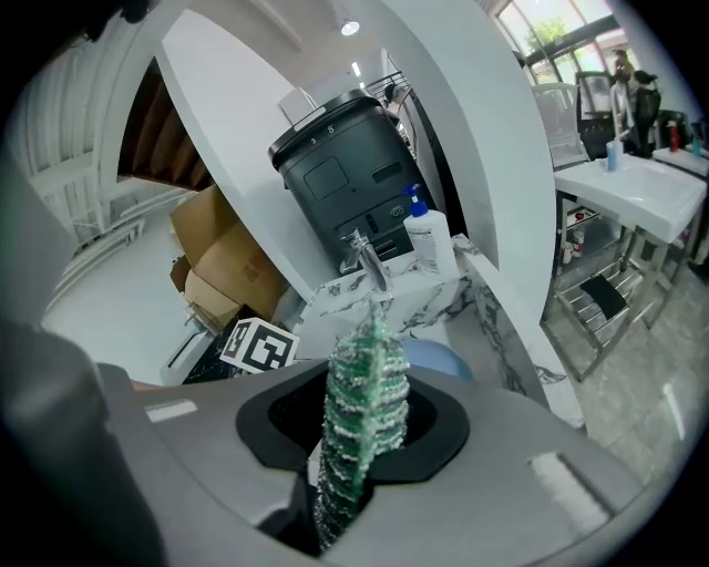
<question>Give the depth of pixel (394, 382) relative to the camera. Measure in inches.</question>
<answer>around 2.4 in</answer>
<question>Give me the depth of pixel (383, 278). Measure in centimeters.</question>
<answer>around 38.8 cm</answer>
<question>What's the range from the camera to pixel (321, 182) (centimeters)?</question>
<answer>around 60.5 cm</answer>
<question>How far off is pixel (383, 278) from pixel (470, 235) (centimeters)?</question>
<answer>around 41.4 cm</answer>
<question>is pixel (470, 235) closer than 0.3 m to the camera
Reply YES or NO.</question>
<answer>NO</answer>
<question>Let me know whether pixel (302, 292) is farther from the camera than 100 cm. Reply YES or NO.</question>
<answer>NO</answer>
